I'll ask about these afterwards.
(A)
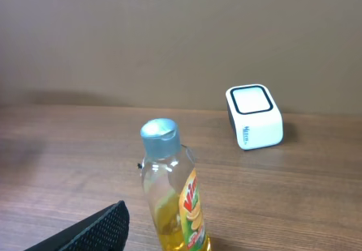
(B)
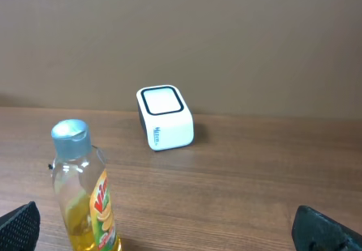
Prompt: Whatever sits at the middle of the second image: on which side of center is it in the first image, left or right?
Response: Right.

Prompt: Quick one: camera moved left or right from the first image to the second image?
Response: Right.

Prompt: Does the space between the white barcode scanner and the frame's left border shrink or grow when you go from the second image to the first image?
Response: Grow.

